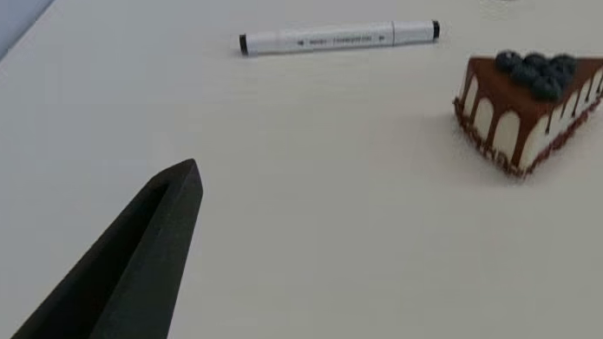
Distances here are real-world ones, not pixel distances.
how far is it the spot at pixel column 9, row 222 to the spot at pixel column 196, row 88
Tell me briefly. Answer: That's roughly 5.8 inches.
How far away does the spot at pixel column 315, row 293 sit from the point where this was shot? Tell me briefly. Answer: It's about 10.5 inches away.
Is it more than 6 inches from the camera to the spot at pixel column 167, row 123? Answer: Yes.
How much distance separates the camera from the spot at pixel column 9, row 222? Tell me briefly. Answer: 12.7 inches.
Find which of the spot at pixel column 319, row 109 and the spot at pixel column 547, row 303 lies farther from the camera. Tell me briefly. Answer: The spot at pixel column 319, row 109 lies farther out.
